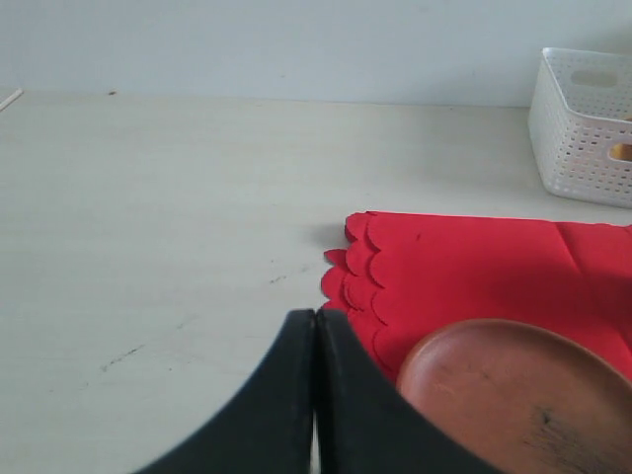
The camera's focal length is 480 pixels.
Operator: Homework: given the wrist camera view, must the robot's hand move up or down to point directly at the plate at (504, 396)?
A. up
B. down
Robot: B
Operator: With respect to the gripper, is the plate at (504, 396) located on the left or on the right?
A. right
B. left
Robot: A
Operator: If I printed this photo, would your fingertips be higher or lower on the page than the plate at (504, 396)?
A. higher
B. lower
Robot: A
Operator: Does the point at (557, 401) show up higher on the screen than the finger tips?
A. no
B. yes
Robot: A
